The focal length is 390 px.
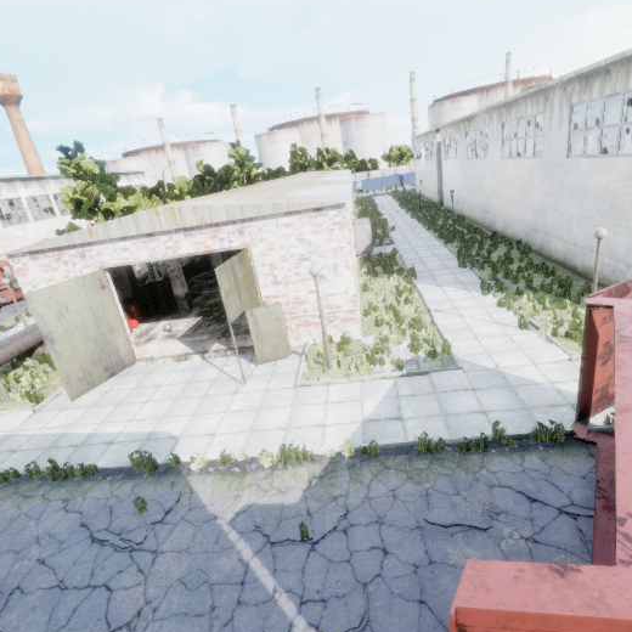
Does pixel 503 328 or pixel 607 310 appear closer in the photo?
pixel 607 310

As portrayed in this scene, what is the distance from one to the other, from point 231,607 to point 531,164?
22.8m

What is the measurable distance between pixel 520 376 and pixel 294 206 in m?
8.53

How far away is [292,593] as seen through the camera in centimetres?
621

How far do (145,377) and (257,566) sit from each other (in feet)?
31.6

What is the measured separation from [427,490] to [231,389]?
7.07 meters

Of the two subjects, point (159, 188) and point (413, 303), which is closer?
point (413, 303)

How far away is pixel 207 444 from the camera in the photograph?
33.3ft

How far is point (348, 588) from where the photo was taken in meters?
6.14

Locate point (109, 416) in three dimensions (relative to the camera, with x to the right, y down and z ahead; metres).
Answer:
(-6.45, 3.14, 12.28)

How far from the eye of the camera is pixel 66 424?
40.1 feet

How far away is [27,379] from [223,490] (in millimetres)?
11730

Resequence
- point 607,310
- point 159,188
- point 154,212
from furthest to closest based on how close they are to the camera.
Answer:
point 159,188 > point 154,212 > point 607,310

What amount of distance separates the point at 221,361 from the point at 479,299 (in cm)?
1082

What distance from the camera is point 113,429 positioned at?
1153cm

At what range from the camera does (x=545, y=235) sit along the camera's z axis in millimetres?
19737

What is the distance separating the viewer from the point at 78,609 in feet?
21.5

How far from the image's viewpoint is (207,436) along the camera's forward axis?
10.5 metres

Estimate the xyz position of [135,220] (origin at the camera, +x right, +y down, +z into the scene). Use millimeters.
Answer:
(-6169, -3270, 13394)

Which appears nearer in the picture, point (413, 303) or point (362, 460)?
point (362, 460)

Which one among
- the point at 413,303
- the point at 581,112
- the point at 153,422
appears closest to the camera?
the point at 153,422

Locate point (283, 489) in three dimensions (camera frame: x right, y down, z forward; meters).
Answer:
(-0.68, 3.68, 8.29)

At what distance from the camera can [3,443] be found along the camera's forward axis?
1183 centimetres
